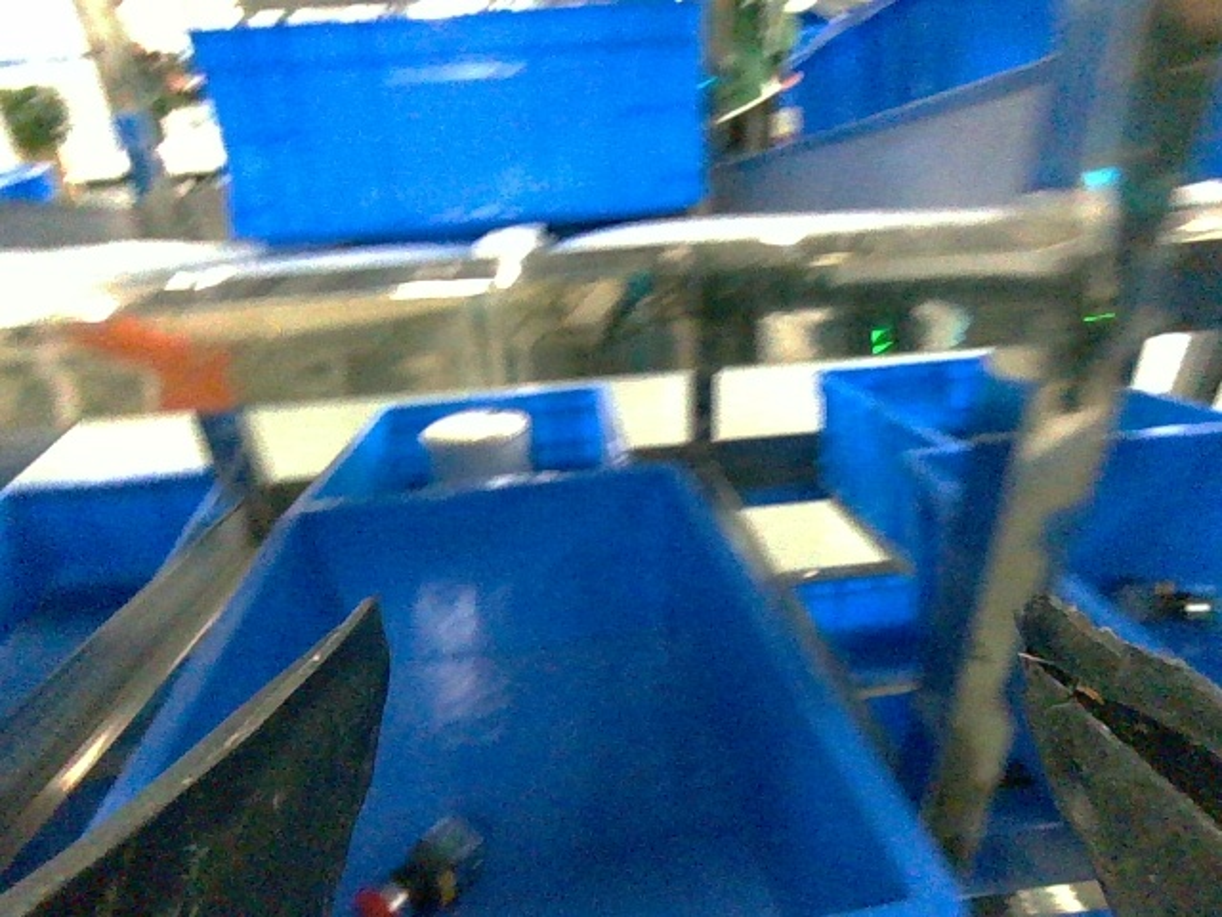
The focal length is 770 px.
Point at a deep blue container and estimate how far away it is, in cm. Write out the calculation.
Location: (464, 125)
Edges: (226, 140), (703, 109)
Span in the image = sqrt((703 - 226)^2 + (140 - 109)^2) = 478 px
Physical span: about 34.3 cm
Distance = focal length * physical span / span in the image = 770 * 34.3 / 478 = 55.3 cm
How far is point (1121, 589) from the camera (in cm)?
74.1
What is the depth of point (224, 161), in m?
0.530
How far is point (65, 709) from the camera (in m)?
0.668
